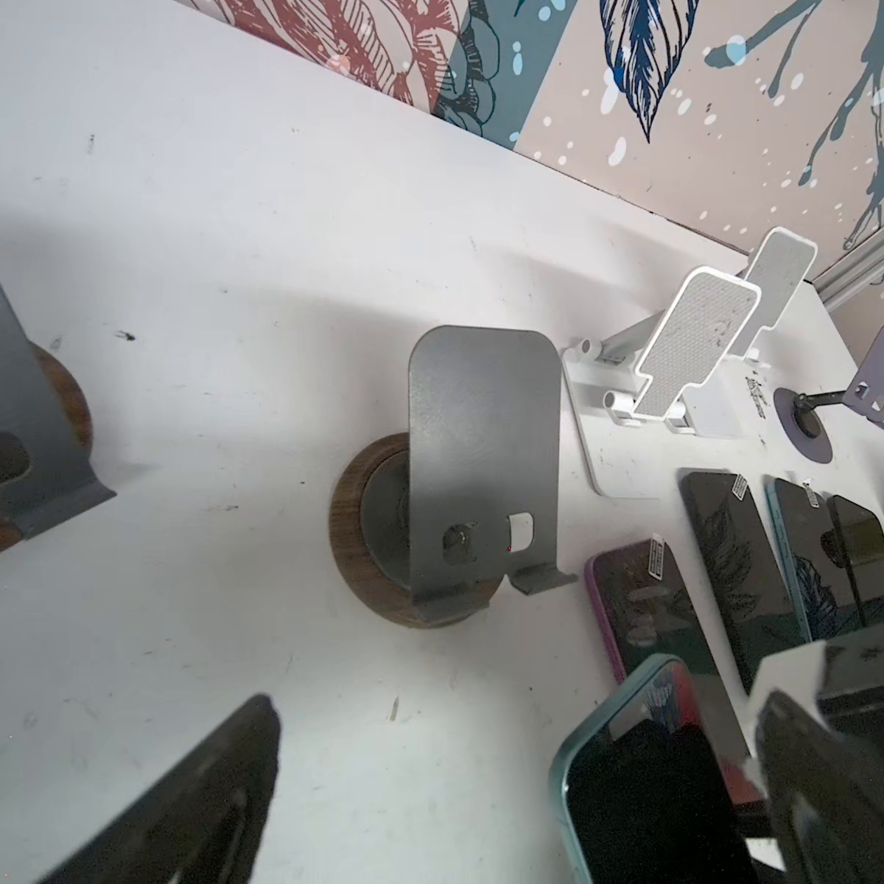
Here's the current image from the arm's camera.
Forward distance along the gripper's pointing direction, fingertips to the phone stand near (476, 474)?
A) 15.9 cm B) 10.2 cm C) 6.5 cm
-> B
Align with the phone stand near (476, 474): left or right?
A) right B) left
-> B
